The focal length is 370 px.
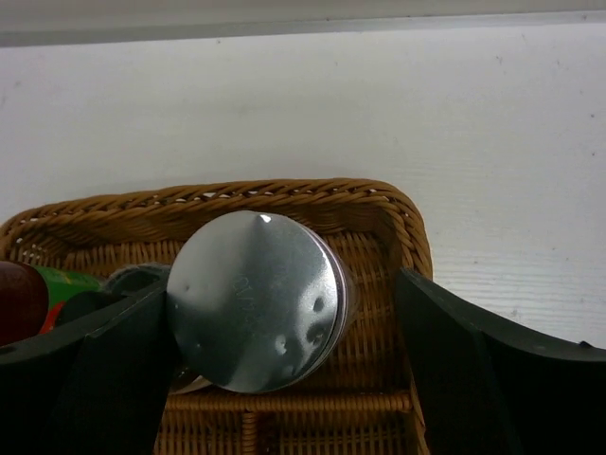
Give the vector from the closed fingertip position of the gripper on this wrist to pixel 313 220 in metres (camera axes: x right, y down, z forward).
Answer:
(0.011, -0.026, 0.105)

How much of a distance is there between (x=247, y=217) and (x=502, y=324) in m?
0.08

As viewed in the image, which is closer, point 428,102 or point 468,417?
point 468,417

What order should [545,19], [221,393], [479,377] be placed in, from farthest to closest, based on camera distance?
1. [545,19]
2. [221,393]
3. [479,377]

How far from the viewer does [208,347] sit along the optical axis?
0.376 feet

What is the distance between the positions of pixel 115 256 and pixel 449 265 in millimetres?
254

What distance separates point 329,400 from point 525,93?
274 mm

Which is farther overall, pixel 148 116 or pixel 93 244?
pixel 148 116

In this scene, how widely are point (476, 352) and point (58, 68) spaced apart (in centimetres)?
45.0

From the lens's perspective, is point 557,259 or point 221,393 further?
point 557,259

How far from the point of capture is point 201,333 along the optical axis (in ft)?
0.38

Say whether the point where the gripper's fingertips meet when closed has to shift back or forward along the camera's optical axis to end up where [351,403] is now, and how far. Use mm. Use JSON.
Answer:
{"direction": "forward", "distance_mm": 42}

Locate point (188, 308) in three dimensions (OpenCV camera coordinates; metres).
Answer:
(-0.037, 0.025, 0.118)

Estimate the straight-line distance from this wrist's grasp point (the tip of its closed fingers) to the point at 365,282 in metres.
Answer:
0.12

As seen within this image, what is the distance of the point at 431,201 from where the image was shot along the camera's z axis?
0.28 meters

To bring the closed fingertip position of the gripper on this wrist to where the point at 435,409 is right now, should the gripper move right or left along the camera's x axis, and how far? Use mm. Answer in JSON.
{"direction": "right", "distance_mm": 42}

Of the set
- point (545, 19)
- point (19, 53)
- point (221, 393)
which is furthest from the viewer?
point (19, 53)

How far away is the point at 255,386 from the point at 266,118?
25.3 cm

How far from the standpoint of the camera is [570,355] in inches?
2.38

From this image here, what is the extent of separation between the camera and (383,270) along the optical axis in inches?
10.14

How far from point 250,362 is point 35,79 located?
41.2 centimetres

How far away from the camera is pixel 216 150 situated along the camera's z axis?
318 millimetres

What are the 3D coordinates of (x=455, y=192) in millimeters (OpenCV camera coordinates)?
(113, -28, 278)

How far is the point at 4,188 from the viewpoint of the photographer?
339 millimetres

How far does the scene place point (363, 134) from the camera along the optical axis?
0.991 ft

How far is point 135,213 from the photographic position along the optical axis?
0.25 m

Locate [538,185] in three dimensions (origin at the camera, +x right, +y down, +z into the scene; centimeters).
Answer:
(17.2, -3.3, 27.1)
